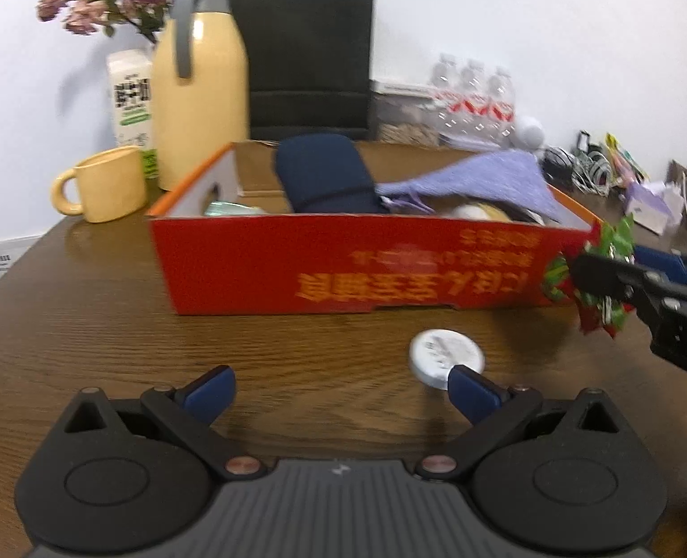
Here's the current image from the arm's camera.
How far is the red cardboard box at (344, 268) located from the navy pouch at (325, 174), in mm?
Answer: About 81mm apart.
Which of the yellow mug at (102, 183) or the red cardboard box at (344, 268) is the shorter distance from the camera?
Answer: The red cardboard box is nearer.
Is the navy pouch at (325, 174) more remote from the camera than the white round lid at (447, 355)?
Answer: Yes.
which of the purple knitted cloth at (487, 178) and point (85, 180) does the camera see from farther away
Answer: That's point (85, 180).
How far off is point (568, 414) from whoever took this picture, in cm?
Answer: About 6.9cm from the camera.
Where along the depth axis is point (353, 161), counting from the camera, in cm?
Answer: 24.3cm.
